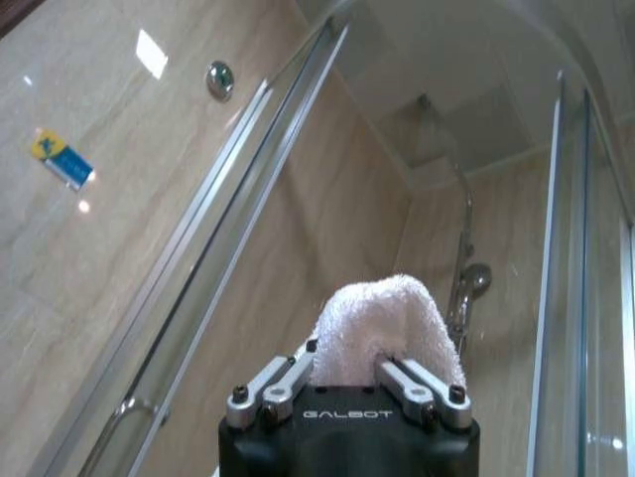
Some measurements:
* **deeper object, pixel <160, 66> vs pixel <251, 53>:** Pixel <251, 53>
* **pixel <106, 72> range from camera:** 909mm
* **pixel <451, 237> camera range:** 1371mm
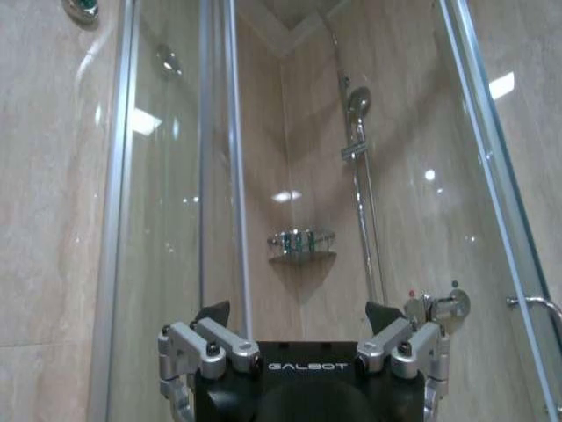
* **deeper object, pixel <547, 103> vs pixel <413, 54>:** Pixel <413, 54>
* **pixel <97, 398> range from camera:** 649mm
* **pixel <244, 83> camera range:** 1365mm
